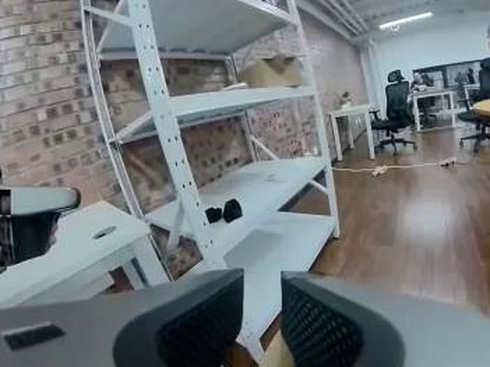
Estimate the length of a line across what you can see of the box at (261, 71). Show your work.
Physical span ≈ 28.6 cm
Edge pixels: (239, 73), (299, 69)
Span in pixels = √((299 − 239)² + (73 − 69)²) = 60 px
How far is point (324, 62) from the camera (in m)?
3.181
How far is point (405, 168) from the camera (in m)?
2.253
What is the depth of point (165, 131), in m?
0.487
